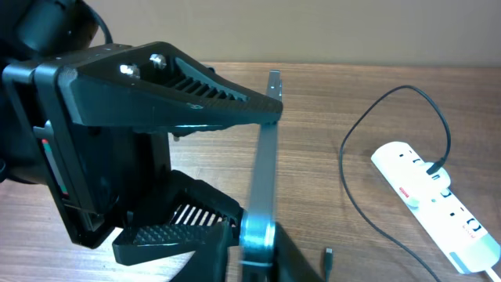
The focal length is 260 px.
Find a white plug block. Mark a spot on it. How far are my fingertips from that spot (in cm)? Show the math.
Where the fingertips would meet: at (247, 233), depth ~ 9.5 cm
White plug block: at (470, 247), depth ~ 34.4 cm
Forward = object depth - fingertip depth = 34.4 - 9.5 = 24.9 cm
Right of the fingertips ~ 30.4 cm
Down from the fingertips ~ 11.2 cm
Straight-line distance = sqrt(forward**2 + right**2 + down**2) = sqrt(24.9**2 + 30.4**2 + 11.2**2) = 40.9 cm
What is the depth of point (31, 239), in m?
0.43
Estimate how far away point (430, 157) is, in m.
0.44
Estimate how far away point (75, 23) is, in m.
0.18
